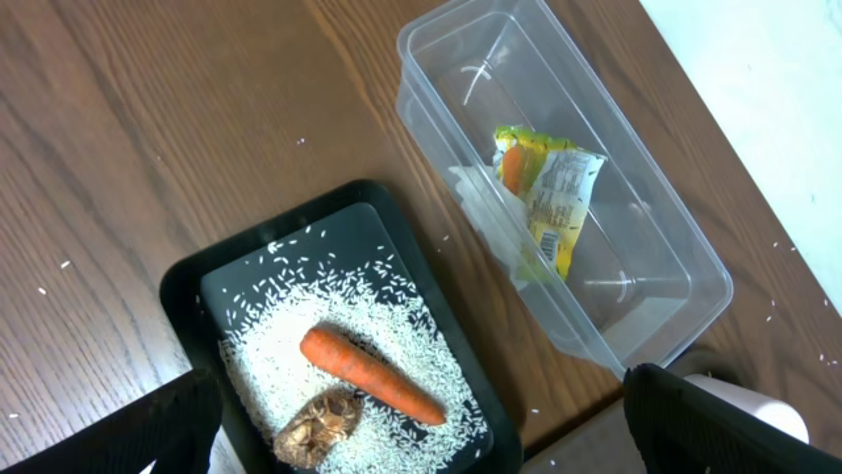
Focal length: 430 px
How far off is the black tray at pixel [198, 320] from whoever took this picture?
Measured from the camera, the black tray at pixel [198, 320] is 13.3 inches away.
Forward distance along the gripper's pointing direction, fingertips to the carrot at pixel [329, 350]?
Depth-wise, along the approach, the carrot at pixel [329, 350] lies in front of the fingers by 7.4 inches.
Left or right of the gripper: the carrot at pixel [329, 350]?
From the hand's current position, the carrot at pixel [329, 350] is to the left.
How much lateral travel brings the tool tip in line with the black tray at pixel [198, 320]?
Compared with the fingertips, the black tray at pixel [198, 320] sits off to the side by 7.0 inches to the left.
